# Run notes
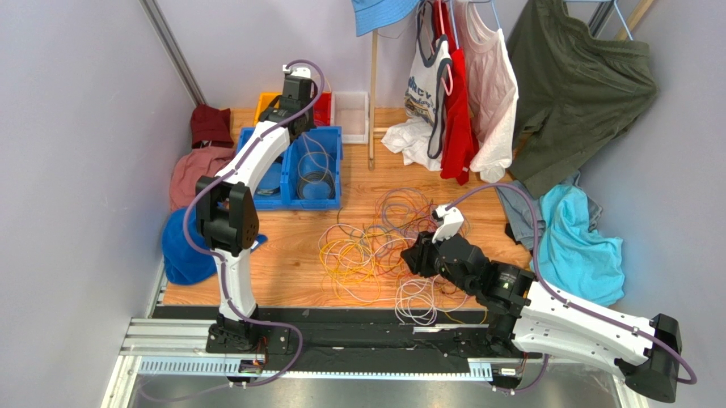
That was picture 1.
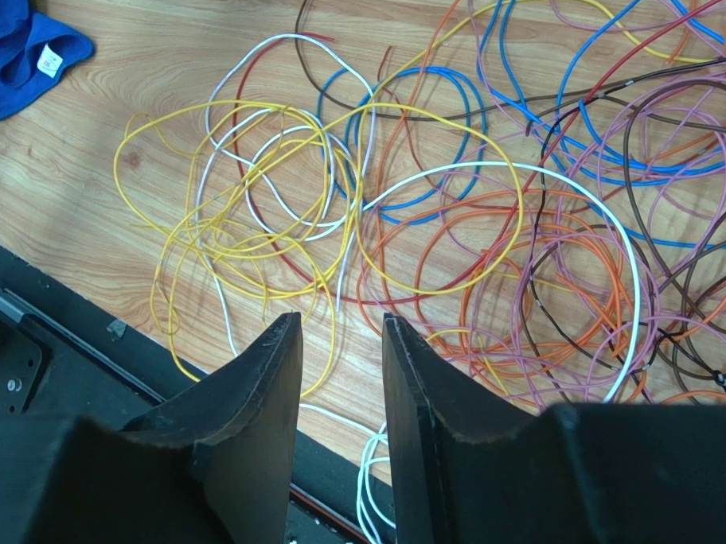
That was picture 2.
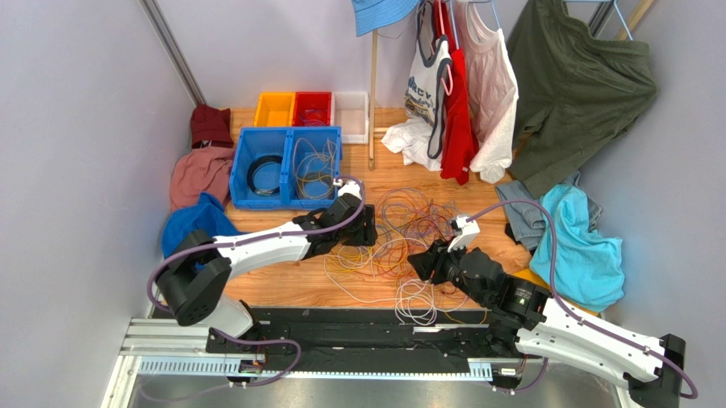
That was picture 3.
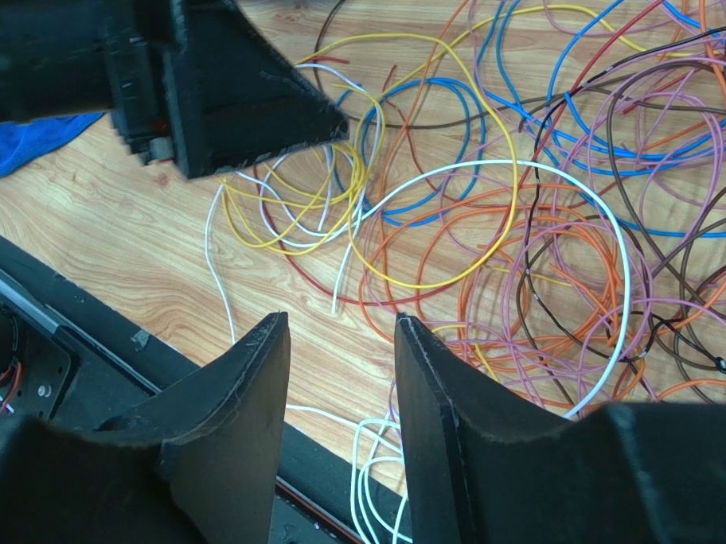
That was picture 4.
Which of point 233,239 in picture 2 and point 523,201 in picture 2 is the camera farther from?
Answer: Point 233,239 in picture 2 sits farther back.
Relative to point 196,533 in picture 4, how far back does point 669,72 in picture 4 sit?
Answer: Around 19.8 centimetres, I think.
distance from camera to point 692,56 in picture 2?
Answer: Roughly 25.9 centimetres.
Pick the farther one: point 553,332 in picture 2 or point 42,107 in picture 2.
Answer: Point 42,107 in picture 2 lies farther out.
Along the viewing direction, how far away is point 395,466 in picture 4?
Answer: Somewhere near 28.0 centimetres.
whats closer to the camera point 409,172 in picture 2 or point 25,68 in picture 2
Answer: Point 409,172 in picture 2 is in front.
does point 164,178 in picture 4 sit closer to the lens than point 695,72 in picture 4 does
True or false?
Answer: false
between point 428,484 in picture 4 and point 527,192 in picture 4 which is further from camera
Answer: Point 527,192 in picture 4, it's more distant.
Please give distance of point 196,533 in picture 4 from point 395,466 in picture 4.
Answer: It comes to 23.2 centimetres.
